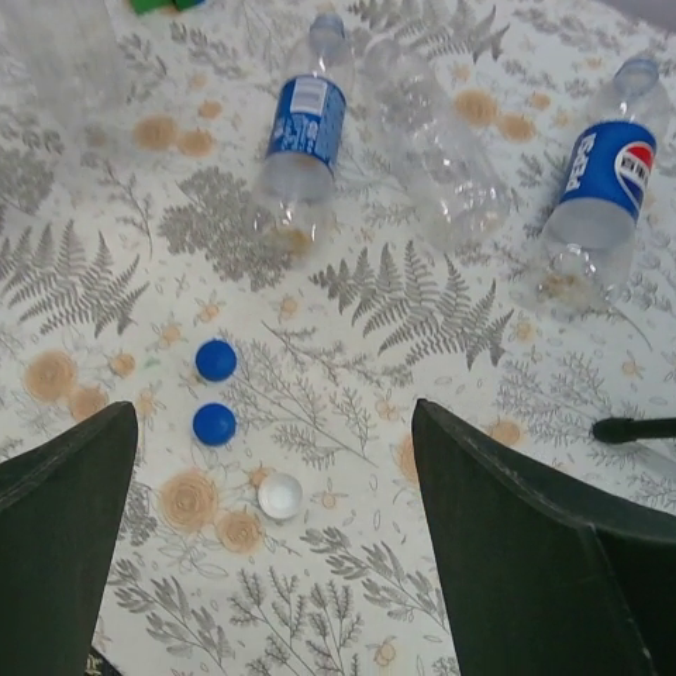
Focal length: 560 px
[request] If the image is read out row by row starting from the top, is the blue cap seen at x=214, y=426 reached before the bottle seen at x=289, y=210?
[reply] no
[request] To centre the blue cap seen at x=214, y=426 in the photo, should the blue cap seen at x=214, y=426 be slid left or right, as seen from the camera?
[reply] right
